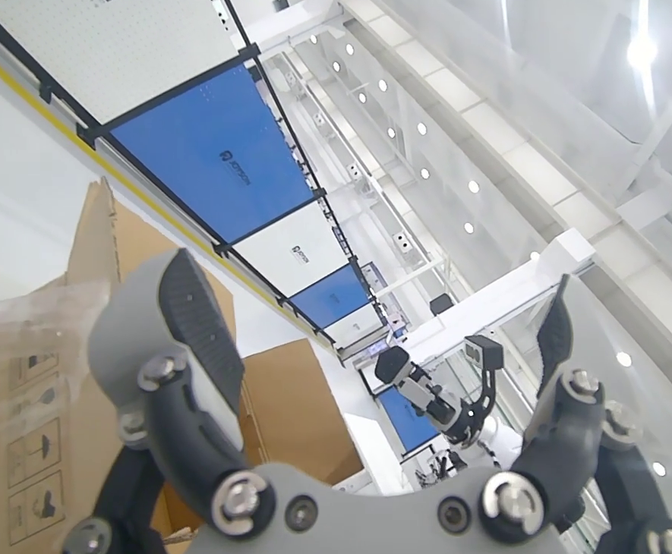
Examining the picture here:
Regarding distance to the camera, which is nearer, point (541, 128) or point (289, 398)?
point (289, 398)

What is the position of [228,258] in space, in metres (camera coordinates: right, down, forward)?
(-1.018, -0.180, 3.577)

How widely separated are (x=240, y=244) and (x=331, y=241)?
1.041 m

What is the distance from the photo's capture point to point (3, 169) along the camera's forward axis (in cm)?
151.8

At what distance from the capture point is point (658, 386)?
4.789m

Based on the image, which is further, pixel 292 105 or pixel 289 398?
pixel 292 105

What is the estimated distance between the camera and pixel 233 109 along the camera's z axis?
8.175ft

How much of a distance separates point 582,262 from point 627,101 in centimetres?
214.8

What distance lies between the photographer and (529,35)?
455.5cm

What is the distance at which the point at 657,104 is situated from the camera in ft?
11.787

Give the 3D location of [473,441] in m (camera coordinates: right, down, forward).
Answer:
(0.186, 0.225, 0.484)

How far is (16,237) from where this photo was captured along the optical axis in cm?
142.9

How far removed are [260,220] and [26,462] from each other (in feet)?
10.679

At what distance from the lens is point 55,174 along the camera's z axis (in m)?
1.803

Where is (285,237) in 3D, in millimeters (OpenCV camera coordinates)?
(-503, -400, 3752)

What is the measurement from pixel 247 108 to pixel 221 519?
2.812 meters

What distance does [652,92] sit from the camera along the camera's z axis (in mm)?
3557

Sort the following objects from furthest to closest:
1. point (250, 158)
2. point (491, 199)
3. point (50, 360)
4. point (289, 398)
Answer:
point (491, 199), point (250, 158), point (289, 398), point (50, 360)

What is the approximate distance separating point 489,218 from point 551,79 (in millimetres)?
2513

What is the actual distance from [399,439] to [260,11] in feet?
28.845

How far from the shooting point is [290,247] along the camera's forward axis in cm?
387.5

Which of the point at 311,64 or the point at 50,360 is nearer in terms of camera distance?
the point at 50,360

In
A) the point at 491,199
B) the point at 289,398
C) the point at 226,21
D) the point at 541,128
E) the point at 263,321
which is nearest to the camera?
the point at 289,398
